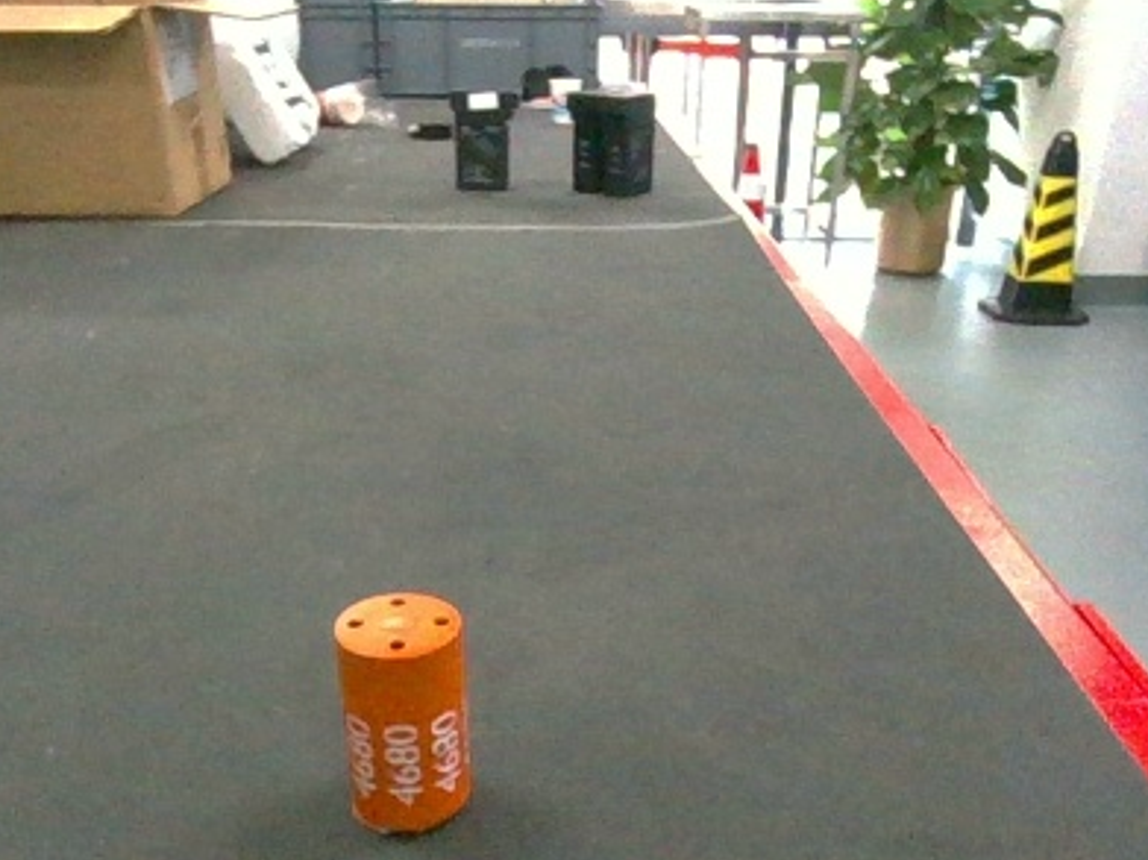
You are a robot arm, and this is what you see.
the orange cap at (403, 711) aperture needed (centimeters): 4.3
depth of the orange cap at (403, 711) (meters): 0.399
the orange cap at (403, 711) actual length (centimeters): 8.7
